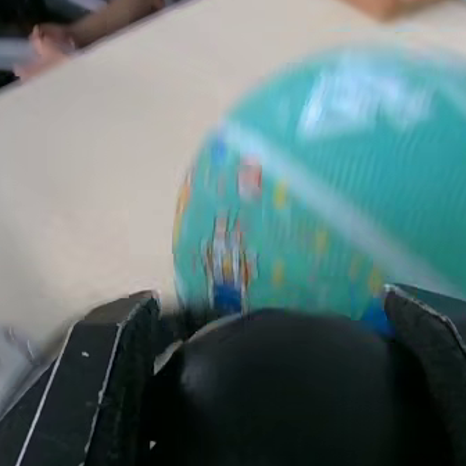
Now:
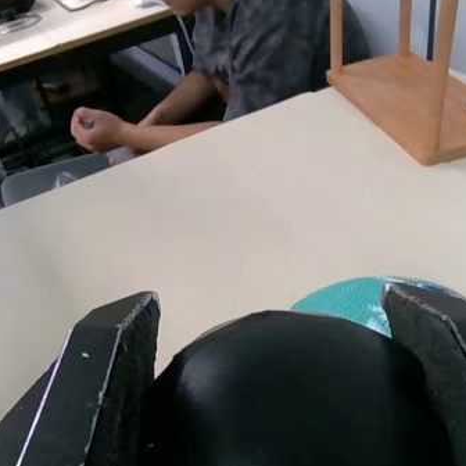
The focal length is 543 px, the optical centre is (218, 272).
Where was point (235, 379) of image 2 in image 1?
on the gripper
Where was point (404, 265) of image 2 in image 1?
hidden
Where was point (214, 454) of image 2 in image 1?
on the gripper
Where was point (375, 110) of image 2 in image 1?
out of view
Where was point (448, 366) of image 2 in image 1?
on the gripper
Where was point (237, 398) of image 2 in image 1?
on the gripper
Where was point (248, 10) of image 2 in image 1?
out of view
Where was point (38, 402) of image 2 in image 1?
on the gripper
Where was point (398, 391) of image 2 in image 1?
on the gripper
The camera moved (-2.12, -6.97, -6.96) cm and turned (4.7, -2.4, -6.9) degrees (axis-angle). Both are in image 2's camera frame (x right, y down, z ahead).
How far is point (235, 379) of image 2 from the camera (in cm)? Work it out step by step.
Same point in image 1: it moves with the camera, so can't triangulate
Depth ≈ 7.6 cm
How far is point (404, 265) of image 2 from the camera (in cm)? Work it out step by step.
Same point in image 1: hidden, so can't triangulate
Depth ≈ 55.7 cm
